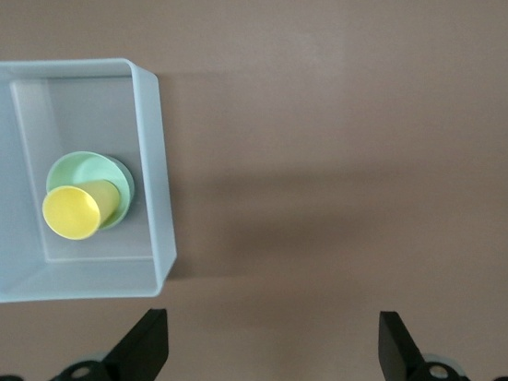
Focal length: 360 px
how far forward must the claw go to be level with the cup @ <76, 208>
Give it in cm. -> 30.1 centimetres
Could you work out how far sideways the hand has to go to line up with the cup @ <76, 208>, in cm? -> left: 28.0 centimetres
